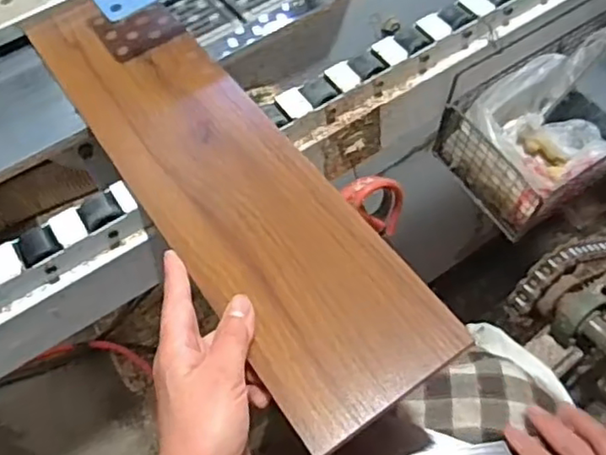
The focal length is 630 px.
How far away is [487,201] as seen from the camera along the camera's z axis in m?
0.642

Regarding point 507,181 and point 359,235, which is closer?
point 359,235

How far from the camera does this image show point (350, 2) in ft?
2.047

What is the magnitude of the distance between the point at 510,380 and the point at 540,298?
5.64 inches

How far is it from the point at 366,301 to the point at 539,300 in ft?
1.147

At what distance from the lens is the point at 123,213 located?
0.483 meters

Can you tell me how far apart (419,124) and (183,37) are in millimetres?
384

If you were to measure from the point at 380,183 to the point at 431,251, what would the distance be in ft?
2.242

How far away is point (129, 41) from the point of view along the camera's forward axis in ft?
1.854

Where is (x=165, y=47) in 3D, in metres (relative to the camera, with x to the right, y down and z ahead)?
(-0.120, -0.158, 0.559)

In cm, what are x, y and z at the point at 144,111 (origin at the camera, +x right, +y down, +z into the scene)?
(-12.6, -9.3, 51.1)

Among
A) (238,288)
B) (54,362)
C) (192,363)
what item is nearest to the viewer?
(192,363)

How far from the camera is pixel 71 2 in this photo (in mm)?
599

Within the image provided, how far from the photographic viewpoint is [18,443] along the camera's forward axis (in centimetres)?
133.1

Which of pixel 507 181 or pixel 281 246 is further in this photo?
pixel 507 181

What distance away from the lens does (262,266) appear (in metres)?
0.419

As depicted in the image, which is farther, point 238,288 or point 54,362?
point 54,362

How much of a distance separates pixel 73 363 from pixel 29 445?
0.178 m

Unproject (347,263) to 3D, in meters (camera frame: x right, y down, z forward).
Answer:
(0.029, 0.024, 0.414)

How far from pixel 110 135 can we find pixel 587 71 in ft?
1.653

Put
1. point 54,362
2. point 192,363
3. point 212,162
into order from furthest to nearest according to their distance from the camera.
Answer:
point 54,362, point 212,162, point 192,363

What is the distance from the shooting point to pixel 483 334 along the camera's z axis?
0.719 m

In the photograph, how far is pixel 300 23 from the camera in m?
0.598
